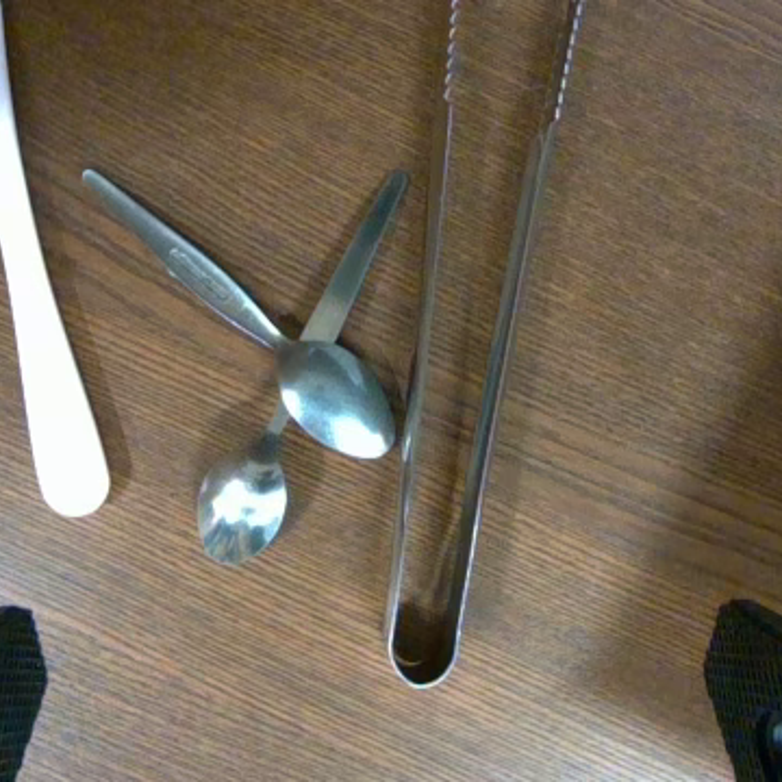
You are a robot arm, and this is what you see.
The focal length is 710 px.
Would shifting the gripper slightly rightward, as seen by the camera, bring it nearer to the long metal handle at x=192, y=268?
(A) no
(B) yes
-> (A) no
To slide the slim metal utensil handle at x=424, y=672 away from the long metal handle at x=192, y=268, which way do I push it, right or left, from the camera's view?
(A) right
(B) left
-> (A) right
